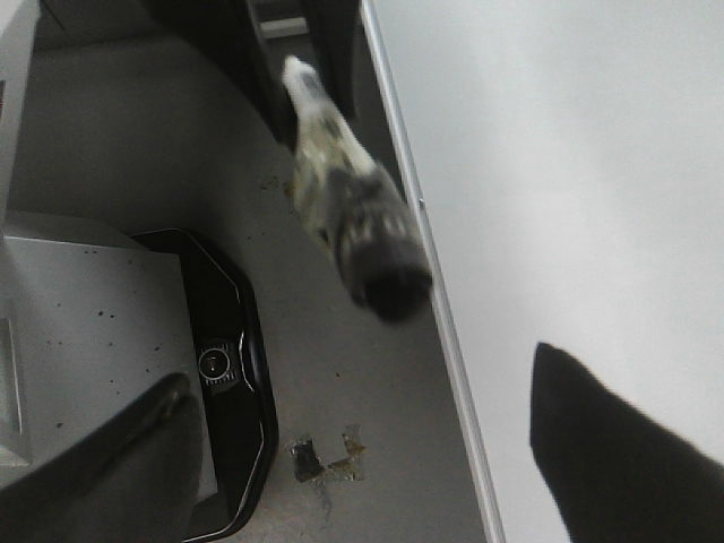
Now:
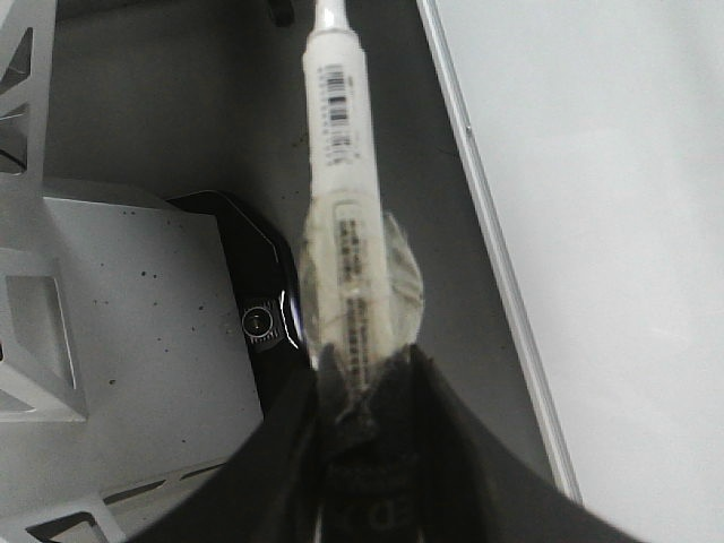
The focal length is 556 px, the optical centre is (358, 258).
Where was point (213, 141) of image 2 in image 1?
[181, 179]
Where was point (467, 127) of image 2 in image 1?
[420, 199]
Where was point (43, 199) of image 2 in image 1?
[4, 239]
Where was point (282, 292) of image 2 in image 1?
[241, 335]
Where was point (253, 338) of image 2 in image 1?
[209, 380]
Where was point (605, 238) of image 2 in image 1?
[539, 314]
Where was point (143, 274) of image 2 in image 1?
[100, 314]
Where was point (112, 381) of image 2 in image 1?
[59, 425]
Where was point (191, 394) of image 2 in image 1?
hidden
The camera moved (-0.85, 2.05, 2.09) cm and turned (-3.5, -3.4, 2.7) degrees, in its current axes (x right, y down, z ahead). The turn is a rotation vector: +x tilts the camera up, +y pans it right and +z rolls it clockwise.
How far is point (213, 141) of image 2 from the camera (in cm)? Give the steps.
Match in image 1: (181, 179)
Lens distortion: small
Corrected for the turn = (181, 179) rotated by (3.5, 3.4, -2.7) degrees = (211, 153)
Disparity in y = 153 - 141 = 12 px
Pixels from centre = 153 - 258 = -105 px
Depth = (focal length * move down - pixels from centre * move ahead) / disparity = (556 * 2.05 - (-105) * 2.09) / 12 = (1139.8 - (-219.45)) / 12 = 1359.25 / 12 = 113.3 cm
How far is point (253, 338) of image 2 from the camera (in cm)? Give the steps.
Match in image 1: (209, 380)
Lens distortion: small
Corrected for the turn = (209, 380) rotated by (3.5, 3.4, -2.7) degrees = (250, 349)
Disparity in y = 349 - 338 = 11 px
Pixels from centre = 349 - 258 = 91 px
Depth = (focal length * move down - pixels from centre * move ahead) / disparity = (556 * 2.05 - 91 * 2.09) / 11 = (1139.8 - 190.19) / 11 = 949.61 / 11 = 86.3 cm
